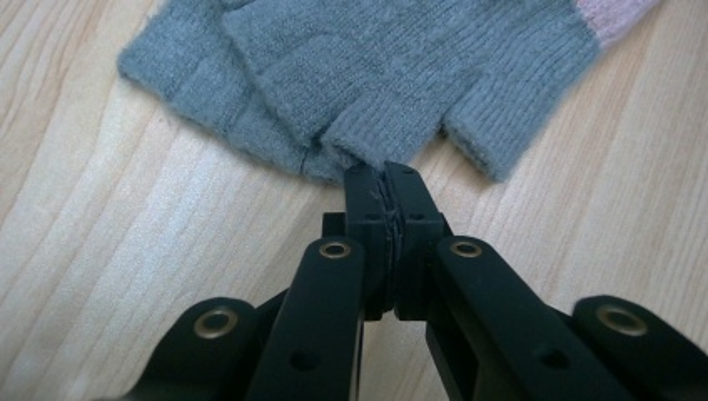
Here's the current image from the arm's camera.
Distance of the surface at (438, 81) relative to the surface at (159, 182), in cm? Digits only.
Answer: 9.0
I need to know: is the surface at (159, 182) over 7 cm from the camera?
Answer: Yes
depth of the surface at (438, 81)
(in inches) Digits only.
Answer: 4.0
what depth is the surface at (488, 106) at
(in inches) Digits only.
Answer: 4.4
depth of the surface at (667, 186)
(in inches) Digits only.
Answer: 4.8
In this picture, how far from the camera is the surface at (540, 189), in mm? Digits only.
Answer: 119
